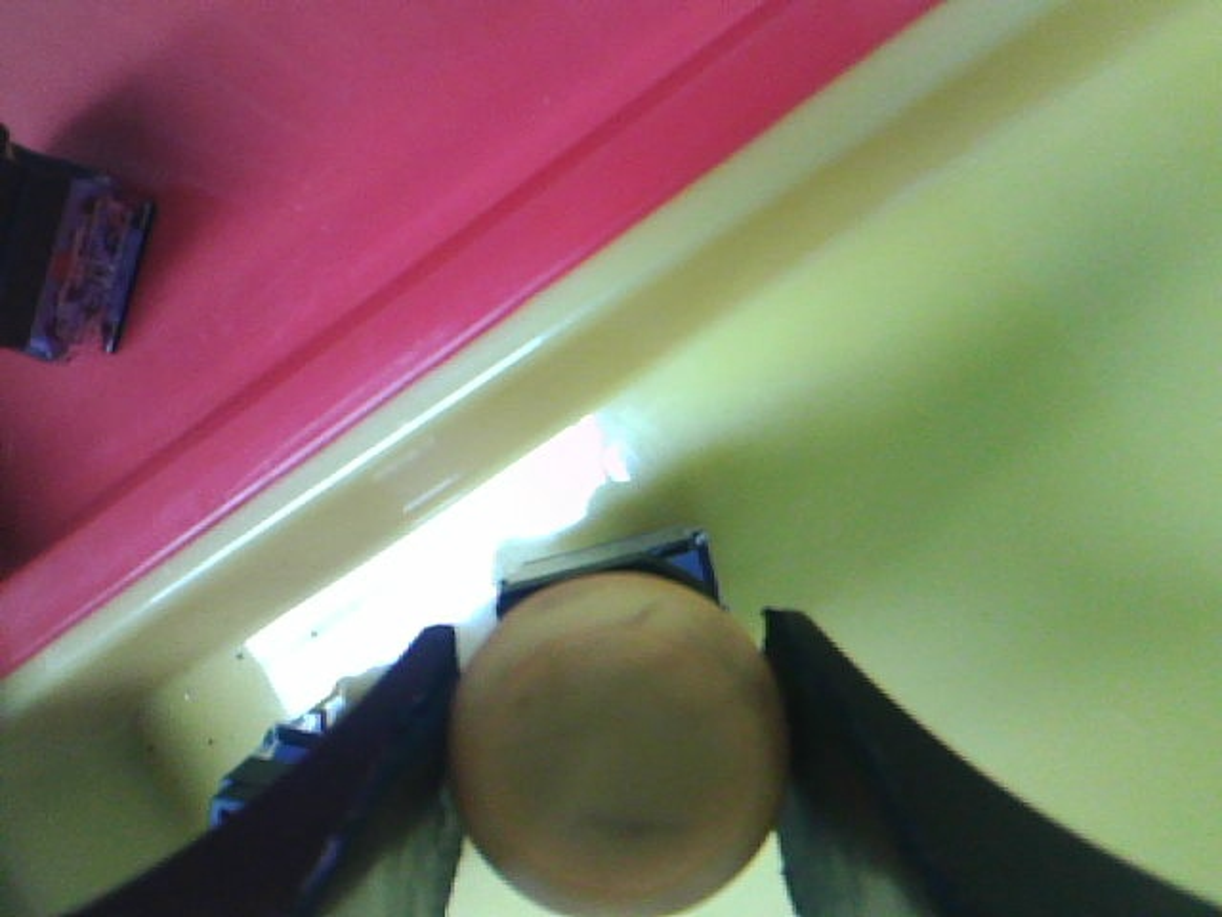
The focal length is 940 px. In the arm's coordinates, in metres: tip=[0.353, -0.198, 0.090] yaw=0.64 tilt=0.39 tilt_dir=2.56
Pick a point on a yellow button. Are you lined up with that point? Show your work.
Yellow button: pixel (623, 757)
Going straight down, the gripper lands at: (629, 694)
Offset right in the image: about 0.003 m
Offset up in the image: about 0.000 m
Image right, in the arm's axes = (cos(yaw), sin(yaw)) = (cos(0.64), sin(0.64)) = (0.802, 0.597)
Image up, in the arm's axes = (-sin(yaw), cos(yaw)) = (-0.597, 0.802)
Move = offset right * image right + offset up * image up = 0.003 * (0.802, 0.597) + 0.000 * (-0.597, 0.802) = (0.002, 0.002) m
Target = tip + move = (0.353, -0.198) + (0.002, 0.002) = (0.355, -0.196) m
Length of the move = sqrt(0.002^2 + 0.002^2) = 0.003 m
Lined up (within 0.02 m)? 0.003 < 0.02, so yes
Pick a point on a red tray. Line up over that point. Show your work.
Red tray: pixel (380, 191)
Going straight down, the gripper lands at: (629, 694)
Offset right in the image: about -0.057 m
Offset up in the image: about 0.084 m
Image right, in the arm's axes = (cos(yaw), sin(yaw)) = (cos(0.64), sin(0.64)) = (0.802, 0.597)
Image up, in the arm's axes = (-sin(yaw), cos(yaw)) = (-0.597, 0.802)
Move = offset right * image right + offset up * image up = -0.057 * (0.802, 0.597) + 0.084 * (-0.597, 0.802) = (-0.096, 0.033) m
Target = tip + move = (0.353, -0.198) + (-0.096, 0.033) = (0.257, -0.165) m
Length of the move = sqrt((-0.096)^2 + 0.033^2) = 0.102 m
Already lined up (within 0.02 m)? 0.102 >= 0.02, so no
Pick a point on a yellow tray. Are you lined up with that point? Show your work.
Yellow tray: pixel (993, 381)
Going straight down, the gripper lands at: (629, 694)
Offset right in the image: about 0.061 m
Offset up in the image: about 0.042 m
Image right, in the arm's axes = (cos(yaw), sin(yaw)) = (cos(0.64), sin(0.64)) = (0.802, 0.597)
Image up, in the arm's axes = (-sin(yaw), cos(yaw)) = (-0.597, 0.802)
Move = offset right * image right + offset up * image up = 0.061 * (0.802, 0.597) + 0.042 * (-0.597, 0.802) = (0.024, 0.070) m
Target = tip + move = (0.353, -0.198) + (0.024, 0.070) = (0.377, -0.128) m
Length of the move = sqrt(0.024^2 + 0.070^2) = 0.074 m
Lined up (within 0.02 m)? 0.074 >= 0.02, so no
